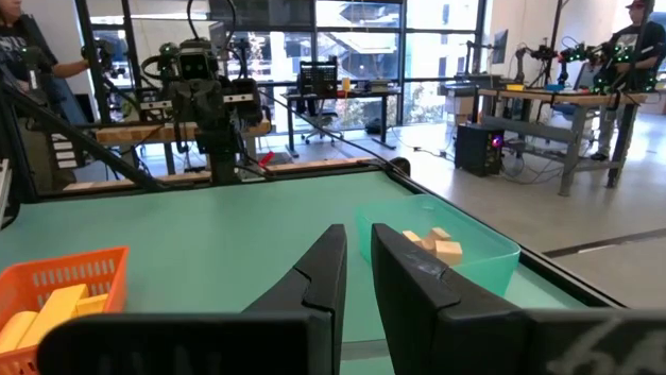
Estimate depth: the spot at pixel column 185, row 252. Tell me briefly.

About 0.49 m.

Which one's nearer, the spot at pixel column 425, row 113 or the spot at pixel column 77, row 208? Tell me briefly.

The spot at pixel column 77, row 208, it seems.

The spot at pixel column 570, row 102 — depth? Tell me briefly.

3.17 m or so.

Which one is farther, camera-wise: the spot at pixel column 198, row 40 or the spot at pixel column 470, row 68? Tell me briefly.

Looks like the spot at pixel column 470, row 68.

